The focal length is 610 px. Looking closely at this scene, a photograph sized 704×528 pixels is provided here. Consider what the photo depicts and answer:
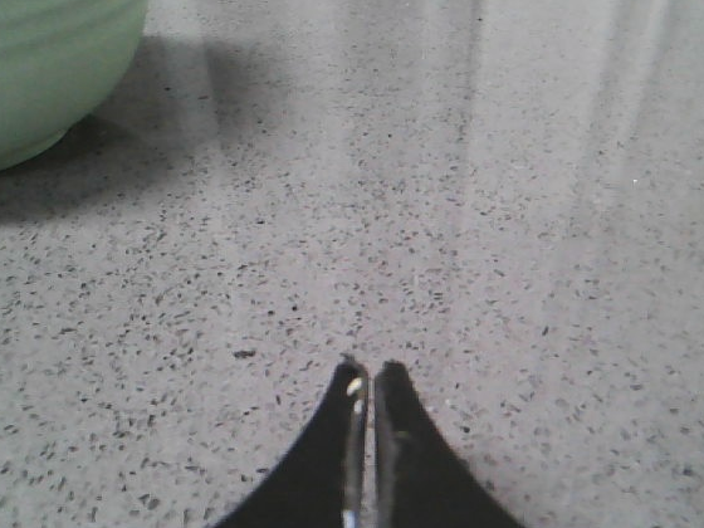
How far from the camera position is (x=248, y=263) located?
0.687ft

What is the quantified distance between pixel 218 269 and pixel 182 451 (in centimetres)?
6.9

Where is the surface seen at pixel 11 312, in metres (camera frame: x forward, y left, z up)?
(0.193, 0.103, -0.014)

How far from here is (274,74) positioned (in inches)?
13.28

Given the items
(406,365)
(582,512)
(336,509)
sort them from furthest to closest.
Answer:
(406,365)
(582,512)
(336,509)

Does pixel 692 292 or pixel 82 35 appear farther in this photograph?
pixel 82 35

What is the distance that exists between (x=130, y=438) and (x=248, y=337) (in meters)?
0.041

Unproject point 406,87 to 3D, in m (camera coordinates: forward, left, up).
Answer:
(0.323, -0.029, 0.094)

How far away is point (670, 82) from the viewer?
0.323m

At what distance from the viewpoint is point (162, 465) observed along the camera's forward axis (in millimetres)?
151

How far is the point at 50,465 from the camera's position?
151 mm

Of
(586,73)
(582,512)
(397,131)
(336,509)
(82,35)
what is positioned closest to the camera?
(336,509)

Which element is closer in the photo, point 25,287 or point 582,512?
point 582,512

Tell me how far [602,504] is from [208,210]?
0.164 meters

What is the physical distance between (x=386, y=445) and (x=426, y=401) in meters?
0.081

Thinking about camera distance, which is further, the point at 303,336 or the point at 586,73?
the point at 586,73

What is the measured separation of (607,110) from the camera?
297mm

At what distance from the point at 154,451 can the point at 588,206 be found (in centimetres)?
17.3

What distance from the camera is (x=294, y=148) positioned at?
0.272 m

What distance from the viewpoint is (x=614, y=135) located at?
27.8 centimetres

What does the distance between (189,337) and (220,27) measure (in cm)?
28.2

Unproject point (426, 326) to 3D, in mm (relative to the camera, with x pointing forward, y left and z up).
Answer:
(185, -23, -19)

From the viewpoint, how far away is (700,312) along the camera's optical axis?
18.7 cm
